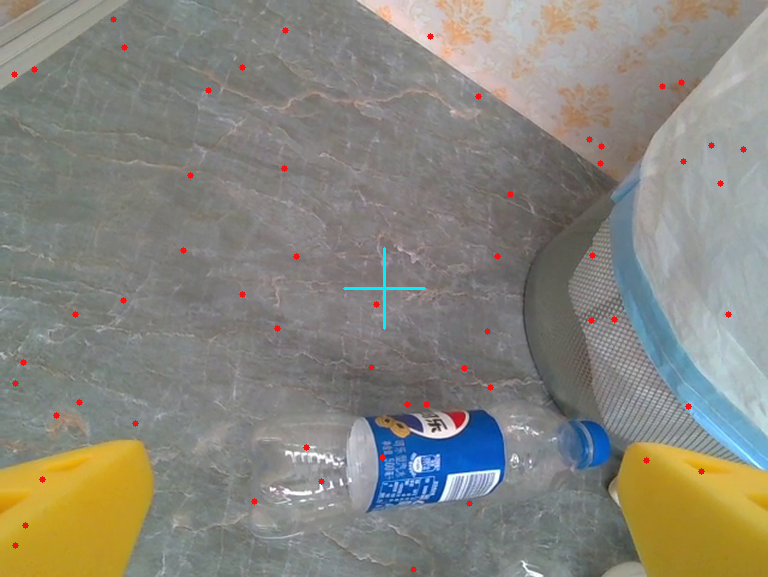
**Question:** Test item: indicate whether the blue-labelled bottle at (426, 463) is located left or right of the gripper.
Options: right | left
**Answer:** right

